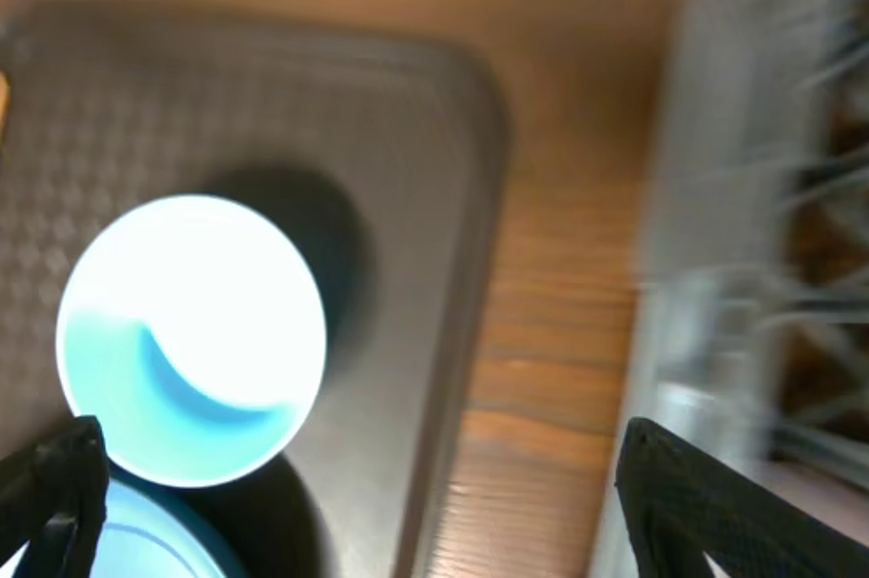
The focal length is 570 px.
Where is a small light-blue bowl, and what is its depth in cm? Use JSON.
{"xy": [190, 269], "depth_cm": 28.8}
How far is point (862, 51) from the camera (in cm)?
21.8
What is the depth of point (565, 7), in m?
0.274
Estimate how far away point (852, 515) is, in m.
0.222
